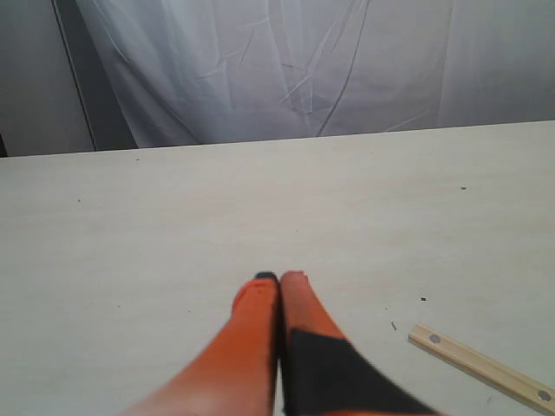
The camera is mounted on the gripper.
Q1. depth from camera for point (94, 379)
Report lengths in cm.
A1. 32.4

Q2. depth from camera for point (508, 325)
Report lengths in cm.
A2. 34.8

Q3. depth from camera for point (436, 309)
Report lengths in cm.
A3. 36.6

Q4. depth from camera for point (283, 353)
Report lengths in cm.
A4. 10.2

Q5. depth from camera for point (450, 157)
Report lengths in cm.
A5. 62.3

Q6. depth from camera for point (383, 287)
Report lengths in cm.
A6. 39.3

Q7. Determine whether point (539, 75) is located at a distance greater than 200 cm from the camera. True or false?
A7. false

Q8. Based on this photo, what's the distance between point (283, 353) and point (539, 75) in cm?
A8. 88.3

